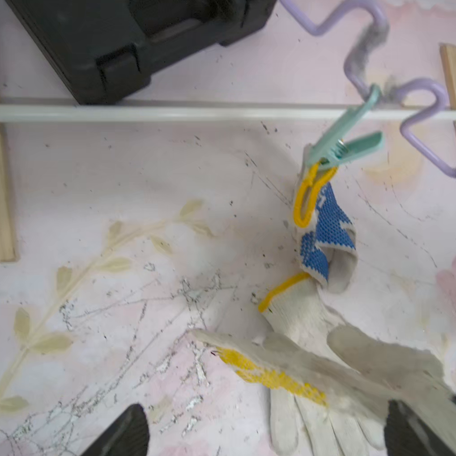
Operator: If the camera pans right, will the teal clip seen at 330,151 drift toward the middle of the frame?
1: yes
2: no
Robot: 1
Operator: Suppose both were swapped for identical balls at the same spots. Which ball would appear larger, the teal clip seen at 330,151 or the white rod seen at 217,110?
1: the teal clip
2: the white rod
Robot: 1
Operator: To pan the camera from the teal clip seen at 330,151 toward the white rod seen at 217,110, which way should it not turn, right or left?
1: right
2: left
Robot: 1
